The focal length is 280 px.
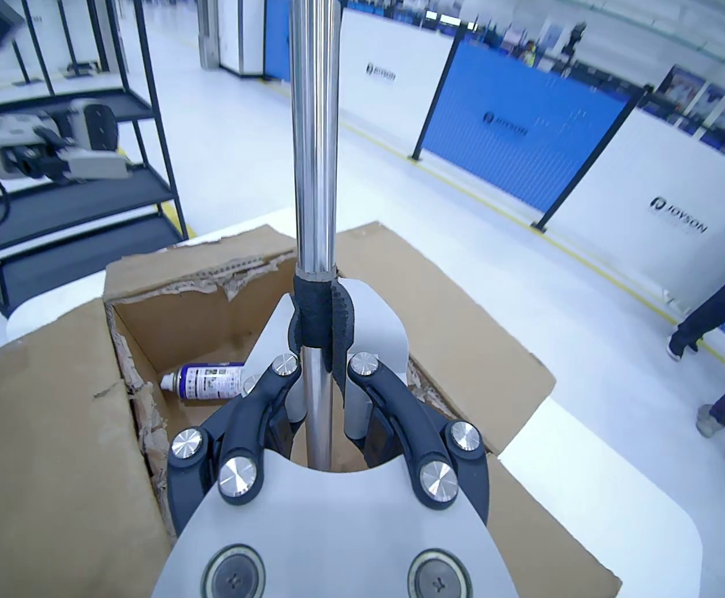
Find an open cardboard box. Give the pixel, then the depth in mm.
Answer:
(64, 352), 208 mm

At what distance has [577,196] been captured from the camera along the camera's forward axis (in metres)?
2.371

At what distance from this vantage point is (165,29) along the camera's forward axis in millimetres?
3673

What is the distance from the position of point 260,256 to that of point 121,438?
0.212 metres

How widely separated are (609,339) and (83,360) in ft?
7.928

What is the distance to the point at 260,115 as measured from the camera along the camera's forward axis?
2.891 m

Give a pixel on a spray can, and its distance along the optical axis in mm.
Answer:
[206,380], 322 mm

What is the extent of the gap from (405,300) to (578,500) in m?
0.394

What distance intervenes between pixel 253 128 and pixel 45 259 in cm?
215.7

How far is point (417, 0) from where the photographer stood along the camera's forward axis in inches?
109.81

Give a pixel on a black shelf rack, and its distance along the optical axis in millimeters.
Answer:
(81, 187), 1031 millimeters

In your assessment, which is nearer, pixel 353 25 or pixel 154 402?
pixel 154 402

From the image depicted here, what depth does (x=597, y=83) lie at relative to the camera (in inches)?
80.44

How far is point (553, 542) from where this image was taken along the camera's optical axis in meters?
0.195

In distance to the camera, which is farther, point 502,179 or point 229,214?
point 502,179

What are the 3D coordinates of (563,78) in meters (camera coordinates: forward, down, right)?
(2.071, -1.756, 1.603)

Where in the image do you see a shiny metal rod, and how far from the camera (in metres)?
(314,138), 0.089 metres

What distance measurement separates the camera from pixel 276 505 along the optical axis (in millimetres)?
57

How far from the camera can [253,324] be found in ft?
1.313

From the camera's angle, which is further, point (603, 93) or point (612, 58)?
point (612, 58)

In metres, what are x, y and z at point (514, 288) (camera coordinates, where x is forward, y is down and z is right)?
(1.873, -0.055, 1.003)
